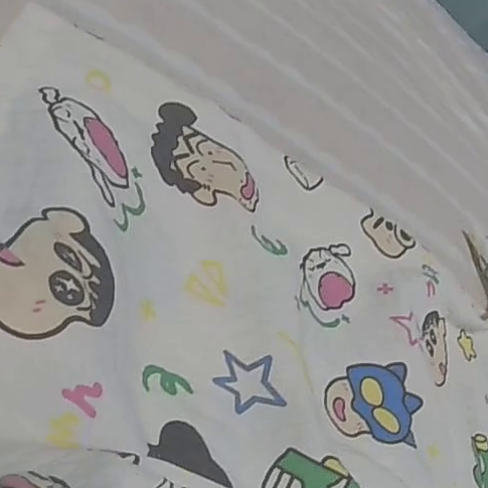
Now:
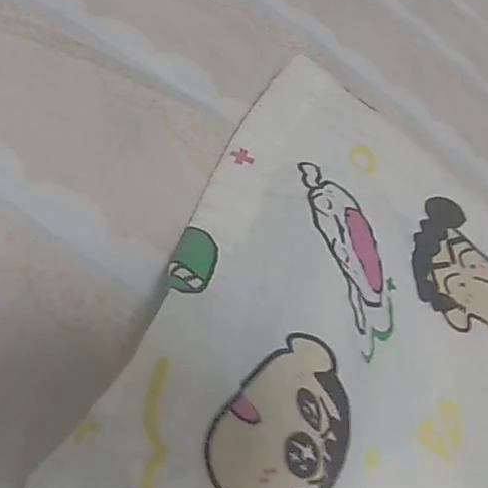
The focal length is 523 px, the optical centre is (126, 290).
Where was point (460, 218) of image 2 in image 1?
[192, 117]
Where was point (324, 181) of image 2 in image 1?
[62, 98]
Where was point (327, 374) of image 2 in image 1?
[82, 233]
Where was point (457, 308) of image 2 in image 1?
[202, 188]
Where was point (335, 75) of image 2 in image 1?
[70, 21]
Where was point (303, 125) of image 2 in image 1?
[40, 58]
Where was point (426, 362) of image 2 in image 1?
[181, 232]
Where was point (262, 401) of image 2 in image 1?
[23, 252]
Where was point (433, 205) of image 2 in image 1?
[166, 109]
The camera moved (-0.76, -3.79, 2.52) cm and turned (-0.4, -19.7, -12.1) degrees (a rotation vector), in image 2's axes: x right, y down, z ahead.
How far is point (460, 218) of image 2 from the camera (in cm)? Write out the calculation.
Same point in image 1: (192, 117)
Lens distortion: too large to triangulate
Depth by eye ≈ 19.9 cm
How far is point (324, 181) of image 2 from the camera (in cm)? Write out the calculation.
Same point in image 1: (62, 98)
Lens distortion: too large to triangulate
Depth by eye ≈ 17.8 cm
